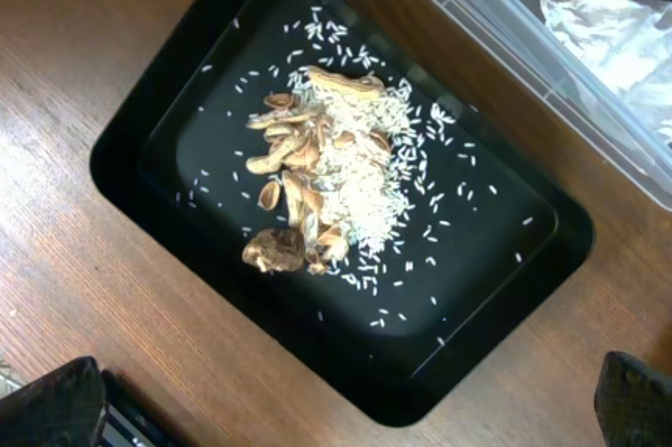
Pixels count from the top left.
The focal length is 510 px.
Operator: Tell me: right or left, which way does the shallow black tray at [175, 137] have to move to be centred across the width of the photo?
a: left
b: right
Robot: b
Operator: Can you tell me if the shallow black tray at [175, 137] is narrow enough for a gripper that opens to 80 mm?
a: No
b: Yes
Robot: a
